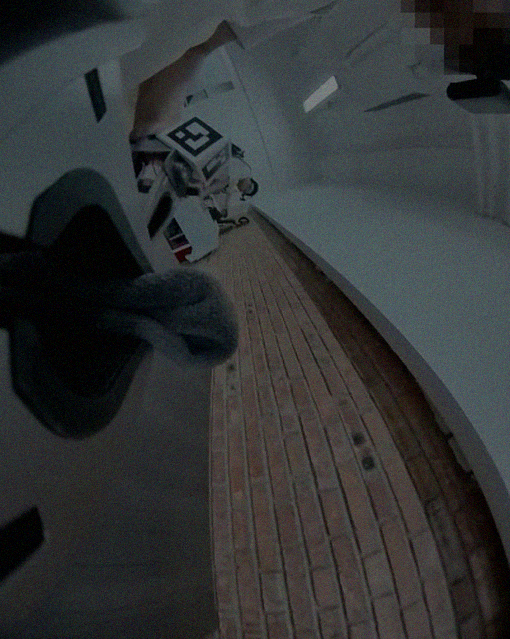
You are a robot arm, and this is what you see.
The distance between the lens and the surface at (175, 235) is 7 ft.
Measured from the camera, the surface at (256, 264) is 5 ft away.
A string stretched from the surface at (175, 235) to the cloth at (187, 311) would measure 9 ft.
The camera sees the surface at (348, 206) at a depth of 5 ft.
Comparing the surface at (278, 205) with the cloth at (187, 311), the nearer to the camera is the cloth at (187, 311).
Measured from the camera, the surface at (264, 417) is 2 ft away.
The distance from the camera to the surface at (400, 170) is 5 ft.
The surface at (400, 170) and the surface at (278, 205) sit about 5 ft from each other.
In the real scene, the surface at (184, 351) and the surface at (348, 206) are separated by 7 ft, point to point.
